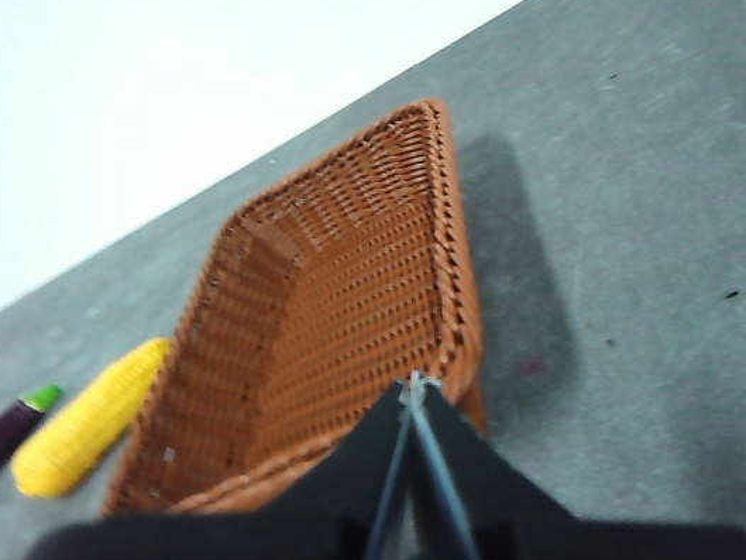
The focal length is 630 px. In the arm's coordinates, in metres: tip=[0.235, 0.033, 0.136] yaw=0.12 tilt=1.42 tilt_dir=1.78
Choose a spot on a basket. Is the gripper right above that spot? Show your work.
Basket: at (333, 288)
Spot straight below the gripper: below the picture
Error right in the picture ≈ -0.123 m
Error up in the picture ≈ 0.270 m
Picture right, in the arm's axes = (cos(yaw), sin(yaw)) = (cos(0.12), sin(0.12)) = (0.993, 0.120)
Picture up, in the arm's axes = (-sin(yaw), cos(yaw)) = (-0.120, 0.993)
Move = error right × picture right + error up × picture up = -0.123 × (0.993, 0.120) + 0.270 × (-0.120, 0.993) = (-0.155, 0.253) m
New position = tip + move = (0.235, 0.033) + (-0.155, 0.253) = (0.080, 0.286) m
Distance to move = √((-0.155)² + 0.253²) = 0.297 m
Lined up (within 0.02 m)? 0.297 ≥ 0.02, so no
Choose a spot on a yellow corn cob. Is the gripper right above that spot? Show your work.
Yellow corn cob: at (66, 446)
Spot straight below the gripper: below the picture
Error right in the picture ≈ -0.328 m
Error up in the picture ≈ 0.221 m
Picture right, in the arm's axes = (cos(yaw), sin(yaw)) = (cos(0.12), sin(0.12)) = (0.993, 0.120)
Picture up, in the arm's axes = (-sin(yaw), cos(yaw)) = (-0.120, 0.993)
Move = error right × picture right + error up × picture up = -0.328 × (0.993, 0.120) + 0.221 × (-0.120, 0.993) = (-0.352, 0.180) m
New position = tip + move = (0.235, 0.033) + (-0.352, 0.180) = (-0.117, 0.213) m
Distance to move = √((-0.352)² + 0.180²) = 0.395 m
Lined up (within 0.02 m)? 0.395 ≥ 0.02, so no
